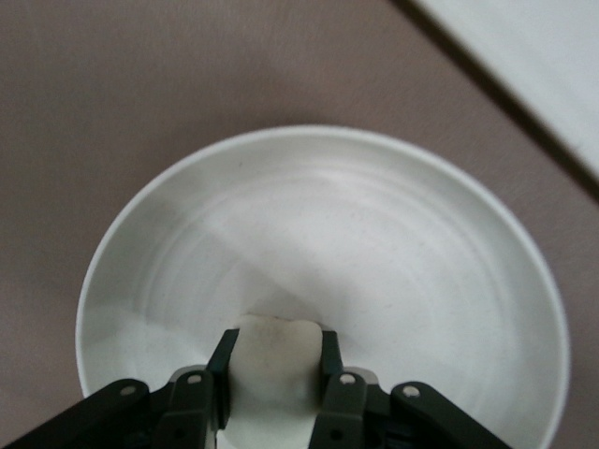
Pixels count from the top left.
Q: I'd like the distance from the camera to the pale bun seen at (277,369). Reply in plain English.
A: Around 0.133 meters.
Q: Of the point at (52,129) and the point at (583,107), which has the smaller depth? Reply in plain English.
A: The point at (583,107).
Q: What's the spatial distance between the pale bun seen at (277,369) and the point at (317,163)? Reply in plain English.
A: Close to 0.080 meters.
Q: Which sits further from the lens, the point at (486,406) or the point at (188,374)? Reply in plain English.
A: I'd go with the point at (486,406).
